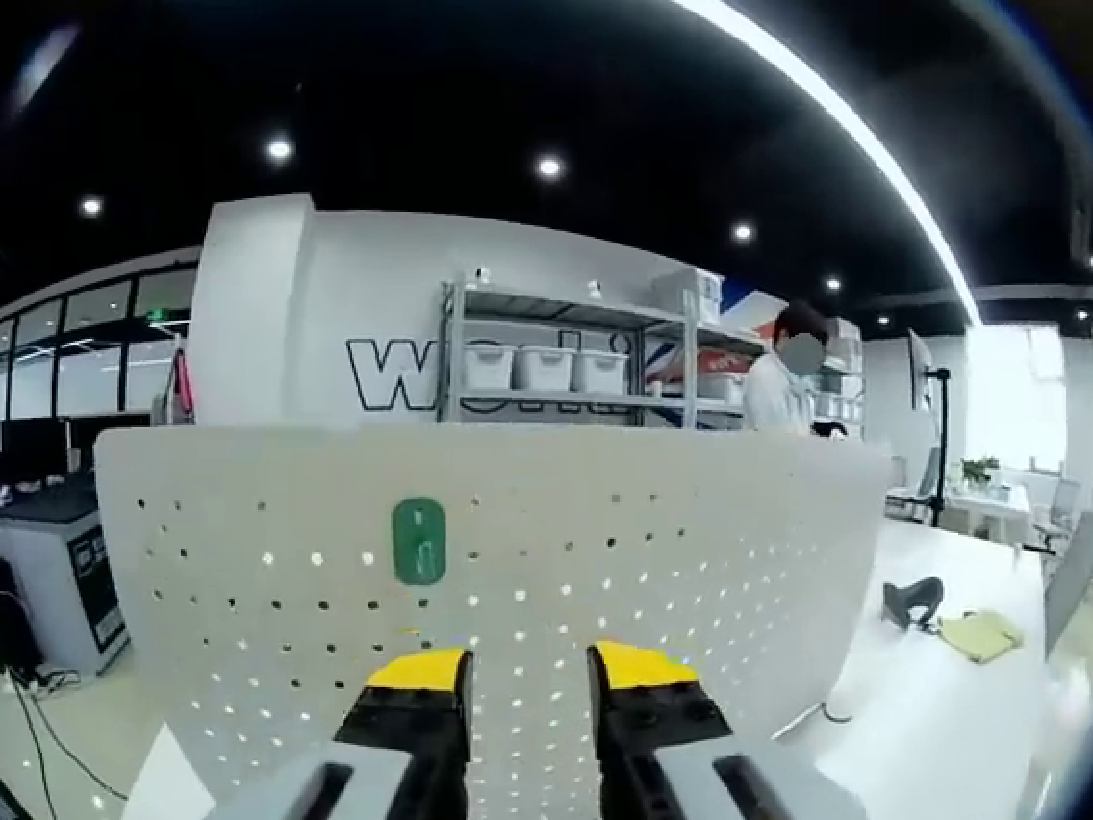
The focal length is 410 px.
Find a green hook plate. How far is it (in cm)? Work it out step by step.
Location: (418, 539)
Edge pixels: (391, 541), (445, 541)
Size in pixels = 445 - 391 = 54 px
True size ≈ 2.6 cm
Distance from the camera = focal length × true size / size in pixels = 410 × 2.6 / 54 = 19.7 cm
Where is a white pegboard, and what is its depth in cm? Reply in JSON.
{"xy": [532, 603], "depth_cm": 21.2}
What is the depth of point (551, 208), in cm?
268.9
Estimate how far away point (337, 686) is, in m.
0.184
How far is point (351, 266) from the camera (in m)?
2.302
